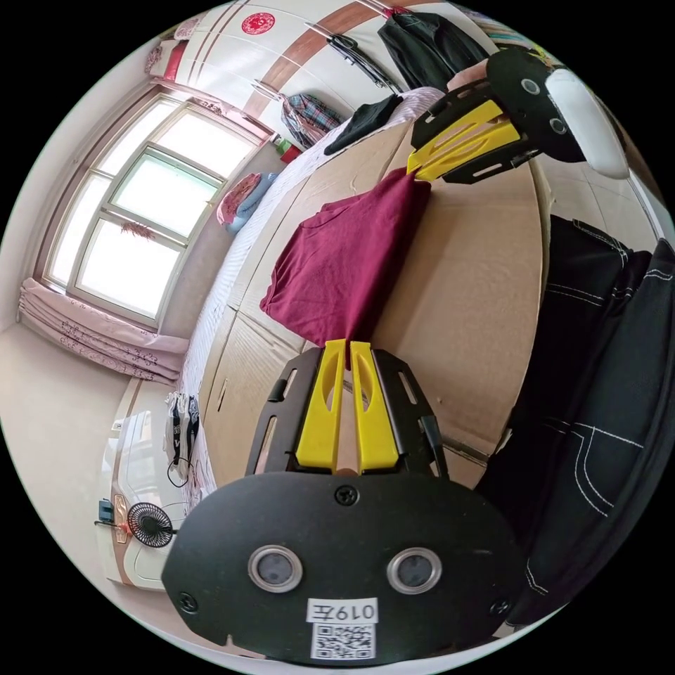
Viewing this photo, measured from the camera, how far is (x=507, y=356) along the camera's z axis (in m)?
0.150

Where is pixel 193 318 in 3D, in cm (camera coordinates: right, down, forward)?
(-215.4, -35.8, 242.0)

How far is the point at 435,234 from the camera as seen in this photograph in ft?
0.809

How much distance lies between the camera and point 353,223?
314mm

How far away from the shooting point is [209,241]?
2.285 m

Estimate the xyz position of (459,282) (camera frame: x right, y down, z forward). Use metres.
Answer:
(0.141, -0.072, 0.207)

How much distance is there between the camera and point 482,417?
147 mm

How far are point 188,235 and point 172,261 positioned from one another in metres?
0.485

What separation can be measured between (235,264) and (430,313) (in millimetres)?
1740

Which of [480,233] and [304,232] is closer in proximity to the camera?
[480,233]

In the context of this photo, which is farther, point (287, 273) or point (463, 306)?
point (287, 273)

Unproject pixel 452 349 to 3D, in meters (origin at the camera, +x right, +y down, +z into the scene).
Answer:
(0.117, 0.007, 0.189)

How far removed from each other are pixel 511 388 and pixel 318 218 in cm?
47.6

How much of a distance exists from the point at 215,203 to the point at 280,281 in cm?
309.6

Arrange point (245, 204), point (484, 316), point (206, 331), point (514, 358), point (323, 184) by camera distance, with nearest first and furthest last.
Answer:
point (514, 358), point (484, 316), point (323, 184), point (206, 331), point (245, 204)

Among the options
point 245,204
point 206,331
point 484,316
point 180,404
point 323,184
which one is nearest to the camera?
point 484,316

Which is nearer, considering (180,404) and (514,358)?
(514,358)

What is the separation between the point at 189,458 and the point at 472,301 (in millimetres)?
1777

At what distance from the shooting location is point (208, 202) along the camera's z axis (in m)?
2.218

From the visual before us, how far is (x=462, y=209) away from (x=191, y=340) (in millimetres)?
2991

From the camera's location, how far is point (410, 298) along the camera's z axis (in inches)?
9.70

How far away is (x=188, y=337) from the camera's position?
241.0 centimetres

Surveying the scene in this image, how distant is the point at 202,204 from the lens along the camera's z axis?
7.335 ft
